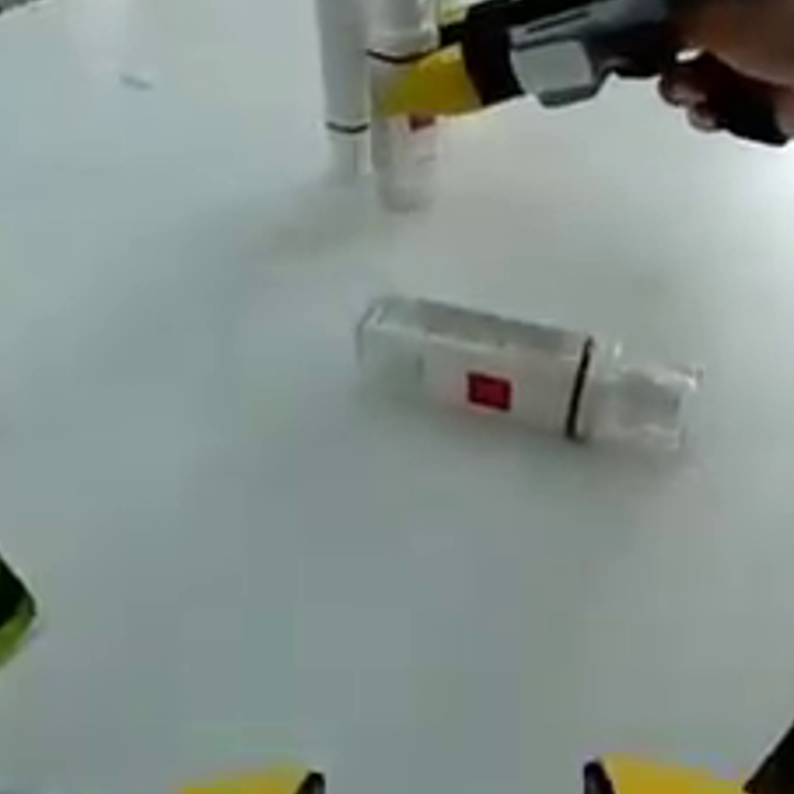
Would you say the white bottle at (x=554, y=379) is wider than 6.7 cm?
(A) Yes (B) No
B

Along whichever side is longest, how long is the white bottle at (x=554, y=379)?
(A) 12 cm (B) 26 cm (C) 57 cm (D) 125 cm
A

How far does the white bottle at (x=554, y=379) lie from the point of view of this shot?
(A) 25 cm (B) 16 cm
A

